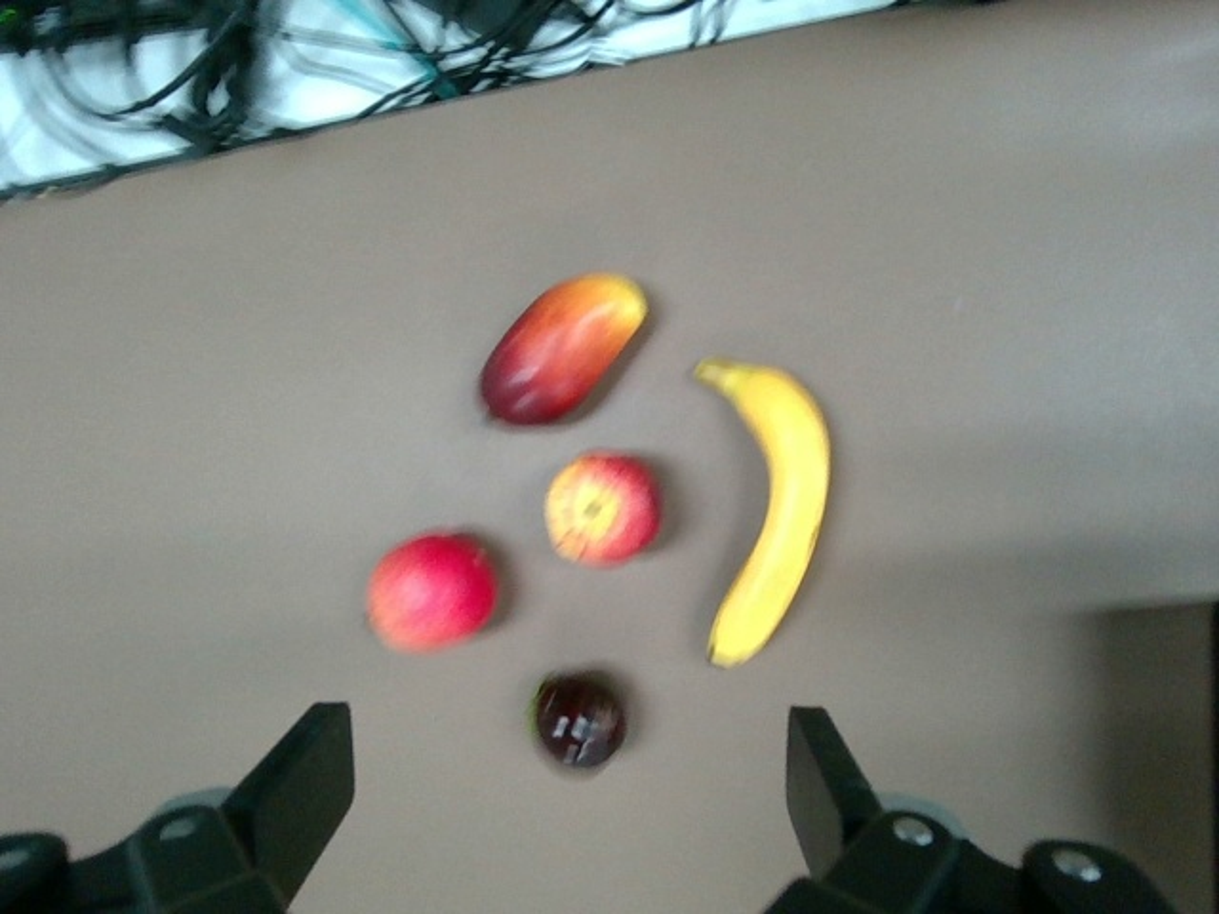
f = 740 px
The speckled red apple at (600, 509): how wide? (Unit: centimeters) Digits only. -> 6.6
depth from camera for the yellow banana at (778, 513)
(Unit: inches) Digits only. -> 17.3
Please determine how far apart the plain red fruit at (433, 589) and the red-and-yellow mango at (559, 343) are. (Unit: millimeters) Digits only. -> 168
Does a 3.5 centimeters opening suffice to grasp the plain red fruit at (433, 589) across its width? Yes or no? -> No.
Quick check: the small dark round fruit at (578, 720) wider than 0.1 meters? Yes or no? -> No.
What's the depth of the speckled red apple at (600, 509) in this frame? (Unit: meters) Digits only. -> 0.429
